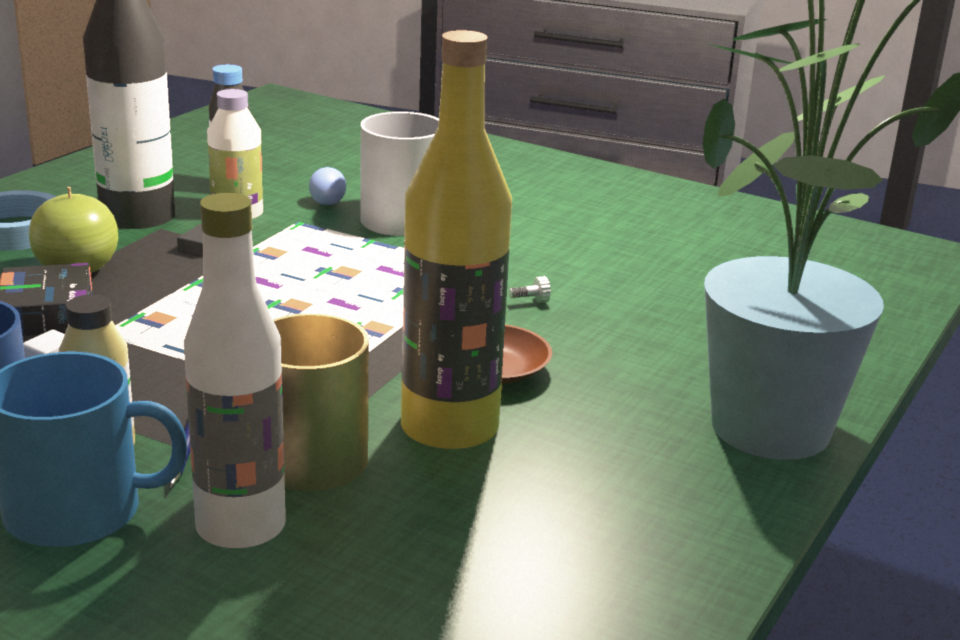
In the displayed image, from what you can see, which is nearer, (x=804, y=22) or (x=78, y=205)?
(x=804, y=22)

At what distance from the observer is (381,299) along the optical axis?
1.20 meters

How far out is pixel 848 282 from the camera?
995 mm

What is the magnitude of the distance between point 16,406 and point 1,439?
0.191 ft

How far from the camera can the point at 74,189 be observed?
141.1 centimetres

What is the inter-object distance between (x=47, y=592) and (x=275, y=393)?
0.607 feet

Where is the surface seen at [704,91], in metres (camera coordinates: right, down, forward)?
(0.394, -0.401, 2.307)

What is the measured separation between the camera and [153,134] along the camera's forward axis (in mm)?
1291

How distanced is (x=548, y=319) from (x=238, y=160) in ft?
1.23

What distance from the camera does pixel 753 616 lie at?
821 millimetres

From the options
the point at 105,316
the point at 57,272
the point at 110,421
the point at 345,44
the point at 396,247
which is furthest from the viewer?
the point at 345,44

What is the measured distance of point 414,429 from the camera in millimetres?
985

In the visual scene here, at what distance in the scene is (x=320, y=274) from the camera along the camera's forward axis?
1244mm

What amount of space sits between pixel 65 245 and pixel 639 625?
0.65 meters

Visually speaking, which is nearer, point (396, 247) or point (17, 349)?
point (17, 349)

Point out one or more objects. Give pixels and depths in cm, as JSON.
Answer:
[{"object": "bottle", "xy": [235, 149], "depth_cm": 132.0}]

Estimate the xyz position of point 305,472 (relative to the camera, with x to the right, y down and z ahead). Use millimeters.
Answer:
(-121, 106, 914)

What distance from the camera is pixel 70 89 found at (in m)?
3.19
